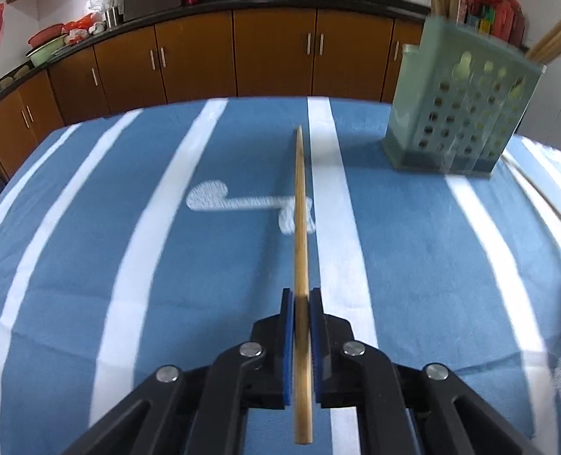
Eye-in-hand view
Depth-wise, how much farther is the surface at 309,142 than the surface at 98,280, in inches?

4.0

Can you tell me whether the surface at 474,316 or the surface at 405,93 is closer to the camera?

surface at 474,316

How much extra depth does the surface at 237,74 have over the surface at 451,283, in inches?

39.6

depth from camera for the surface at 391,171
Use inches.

8.9

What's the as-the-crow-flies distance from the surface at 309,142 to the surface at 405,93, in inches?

4.1

